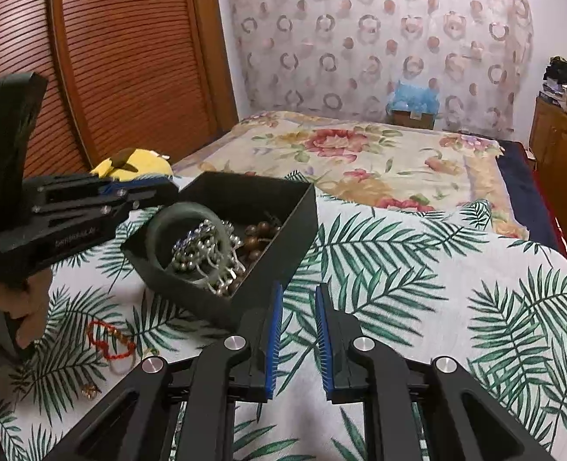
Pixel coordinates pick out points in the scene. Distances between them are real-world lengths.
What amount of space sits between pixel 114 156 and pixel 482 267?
33.42 inches

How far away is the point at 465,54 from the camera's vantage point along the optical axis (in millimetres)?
1201

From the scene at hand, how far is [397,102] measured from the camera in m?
1.618

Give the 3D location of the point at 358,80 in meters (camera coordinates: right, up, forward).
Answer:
(0.540, 1.105, 1.704)

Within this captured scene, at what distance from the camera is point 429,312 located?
0.172 m

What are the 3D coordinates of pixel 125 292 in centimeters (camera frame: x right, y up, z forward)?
(-16.3, -6.4, 23.6)

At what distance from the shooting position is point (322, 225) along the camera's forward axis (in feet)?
0.870

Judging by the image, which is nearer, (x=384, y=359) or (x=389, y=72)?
(x=384, y=359)

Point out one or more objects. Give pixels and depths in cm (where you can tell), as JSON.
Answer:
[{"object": "green bangle", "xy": [179, 211]}, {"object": "red bracelet", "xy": [105, 339]}, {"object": "black box", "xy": [296, 211], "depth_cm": 20.1}]

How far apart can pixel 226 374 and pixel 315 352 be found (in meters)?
0.116

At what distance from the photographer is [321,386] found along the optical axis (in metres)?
0.149

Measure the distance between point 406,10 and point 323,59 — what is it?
0.746 metres

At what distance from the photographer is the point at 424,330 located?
16.3 centimetres

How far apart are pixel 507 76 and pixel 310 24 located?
1475 millimetres

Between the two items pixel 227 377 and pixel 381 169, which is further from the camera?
pixel 381 169

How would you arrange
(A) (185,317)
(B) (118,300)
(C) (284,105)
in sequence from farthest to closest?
1. (C) (284,105)
2. (B) (118,300)
3. (A) (185,317)

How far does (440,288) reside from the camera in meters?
0.185

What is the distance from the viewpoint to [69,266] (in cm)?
28.3
